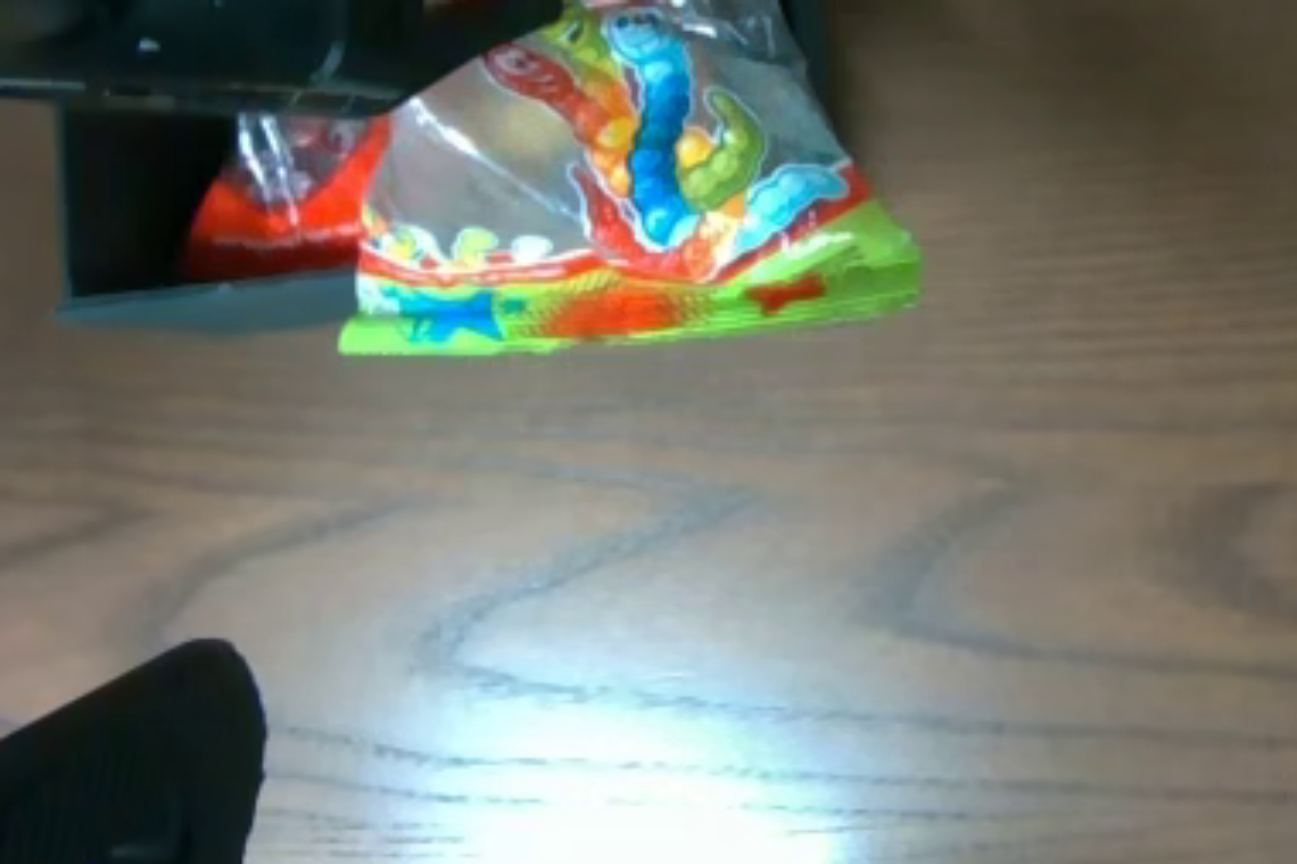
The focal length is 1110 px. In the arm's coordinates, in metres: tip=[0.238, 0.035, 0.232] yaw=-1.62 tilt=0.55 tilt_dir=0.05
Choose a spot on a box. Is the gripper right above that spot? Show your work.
Box: pixel (134, 158)
Going straight down, the gripper lands at: (834, 533)
Error right in the picture ≈ -0.193 m
Error up in the picture ≈ 0.105 m
Picture right, in the arm's axes = (cos(yaw), sin(yaw)) = (cos(-1.62), sin(-1.62)) = (-0.049, -0.999)
Picture up, in the arm's axes = (-sin(yaw), cos(yaw)) = (0.999, -0.049)
Move = error right × picture right + error up × picture up = -0.193 × (-0.049, -0.999) + 0.105 × (0.999, -0.049) = (0.114, 0.188) m
New position = tip + move = (0.238, 0.035) + (0.114, 0.188) = (0.352, 0.223) m
Distance to move = √(0.114² + 0.188²) = 0.220 m
Lined up (within 0.02 m)? 0.220 ≥ 0.02, so no
